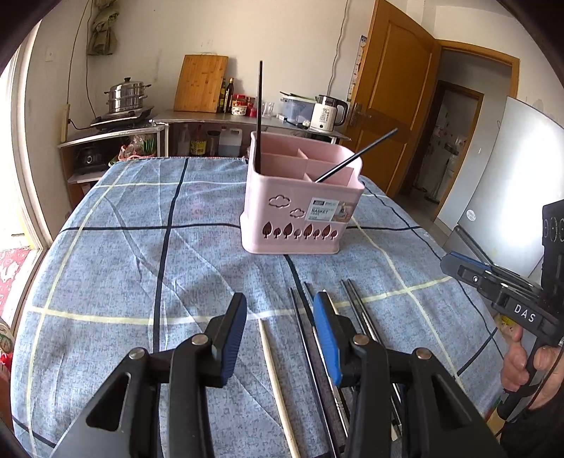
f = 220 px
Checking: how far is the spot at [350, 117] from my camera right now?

126.0 cm

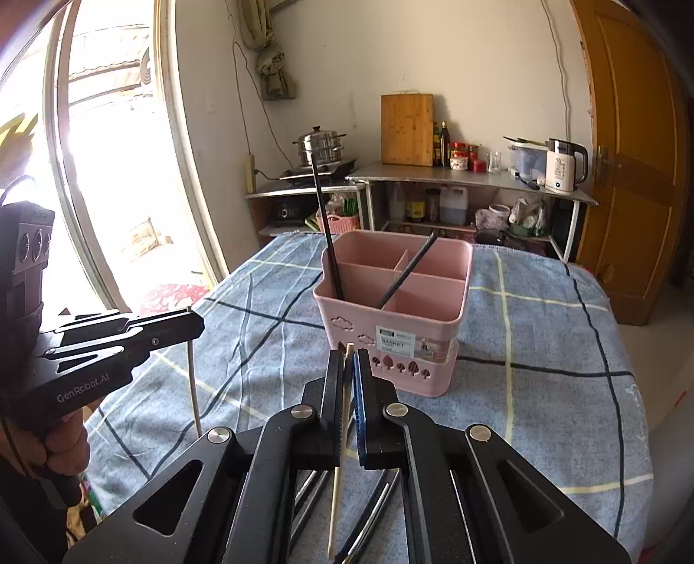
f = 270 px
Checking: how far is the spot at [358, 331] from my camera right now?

26.6 cm

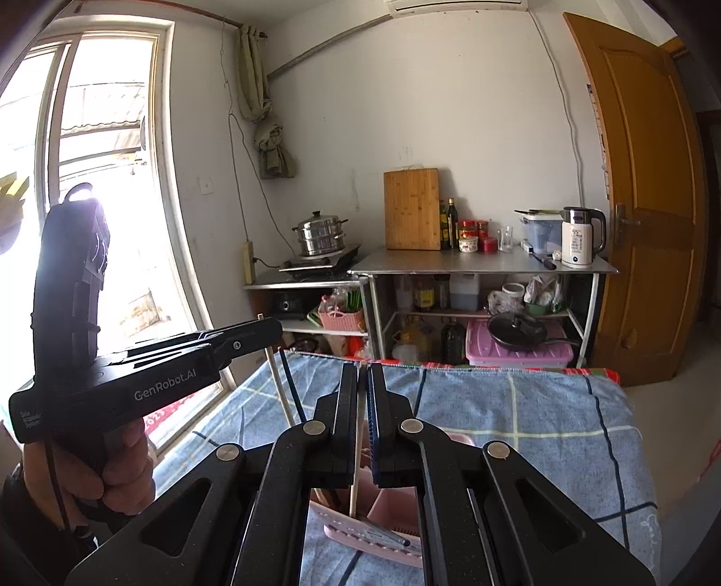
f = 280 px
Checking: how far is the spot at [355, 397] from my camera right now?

9.8 cm

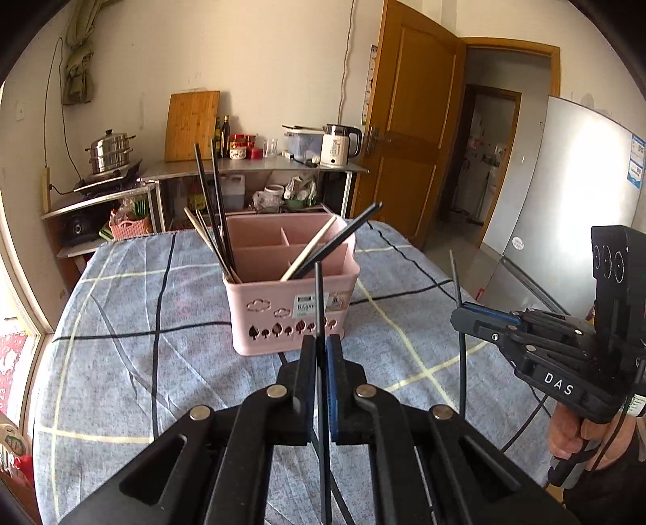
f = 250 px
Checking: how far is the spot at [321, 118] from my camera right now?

143.1 cm

